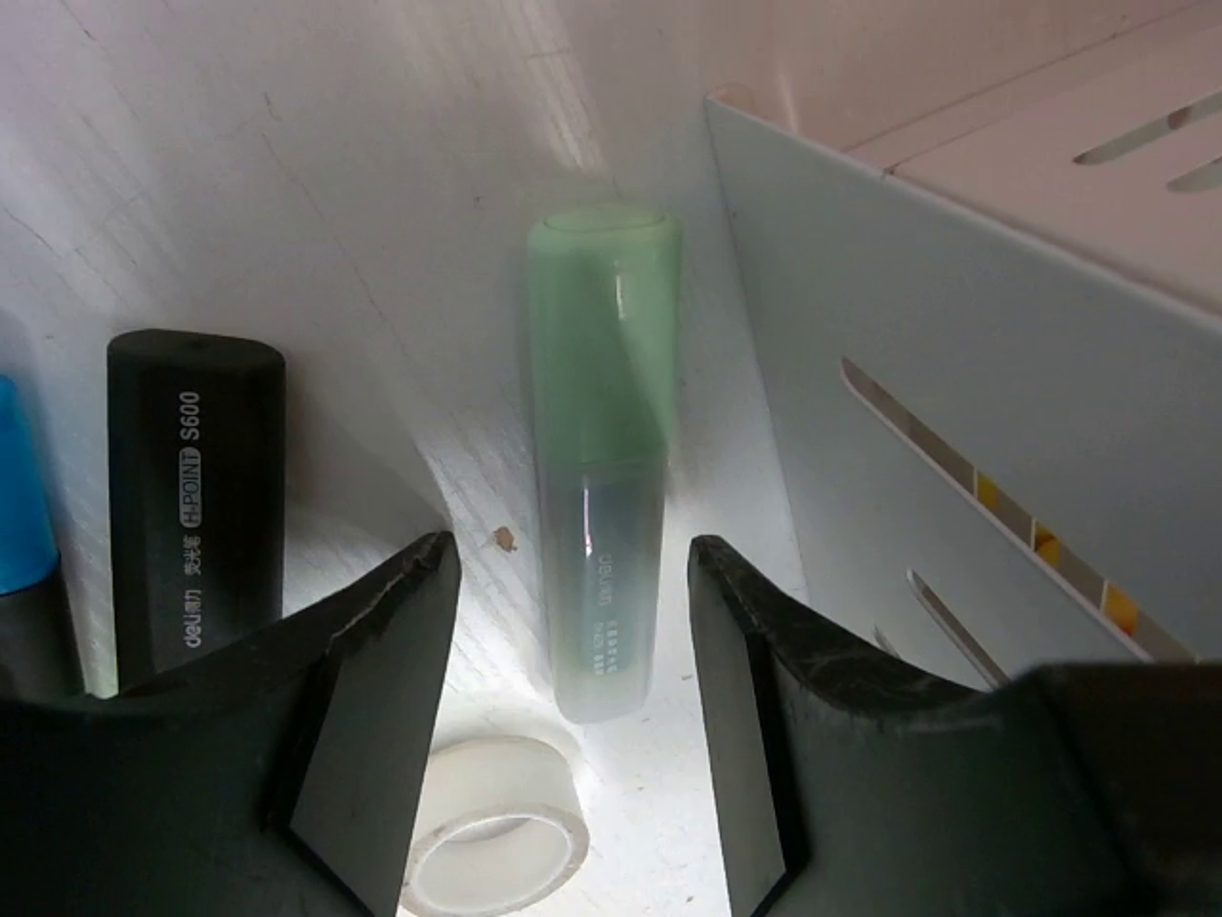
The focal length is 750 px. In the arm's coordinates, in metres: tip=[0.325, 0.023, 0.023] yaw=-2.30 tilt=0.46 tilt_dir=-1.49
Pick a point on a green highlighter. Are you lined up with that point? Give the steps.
Green highlighter: pixel (604, 262)
Spot straight below the gripper: (569, 550)
Offset right in the picture ≈ -0.001 m
Offset up in the picture ≈ 0.064 m
Picture right, in the arm's axes = (cos(yaw), sin(yaw)) = (cos(-2.30), sin(-2.30)) = (-0.666, -0.746)
Picture up, in the arm's axes = (-sin(yaw), cos(yaw)) = (0.746, -0.666)
Move = offset right × picture right + offset up × picture up = -0.001 × (-0.666, -0.746) + 0.064 × (0.746, -0.666) = (0.048, -0.042) m
Goal = tip + move = (0.325, 0.023) + (0.048, -0.042) = (0.373, -0.019) m
Length of the move = √(0.048² + (-0.042)²) = 0.064 m
Lined up (within 0.02 m)? 0.064 ≥ 0.02, so no
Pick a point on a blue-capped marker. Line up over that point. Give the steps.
Blue-capped marker: pixel (41, 663)
Spot straight below the gripper: (569, 550)
Offset right in the picture ≈ -0.093 m
Offset up in the picture ≈ 0.000 m
Picture right, in the arm's axes = (cos(yaw), sin(yaw)) = (cos(-2.30), sin(-2.30)) = (-0.666, -0.746)
Picture up, in the arm's axes = (-sin(yaw), cos(yaw)) = (0.746, -0.666)
Move = offset right × picture right + offset up × picture up = -0.093 × (-0.666, -0.746) + 0.000 × (0.746, -0.666) = (0.062, 0.069) m
Goal = tip + move = (0.325, 0.023) + (0.062, 0.069) = (0.387, 0.092) m
Length of the move = √(0.062² + 0.069²) = 0.093 m
Lined up already (within 0.02 m)? 0.093 ≥ 0.02, so no
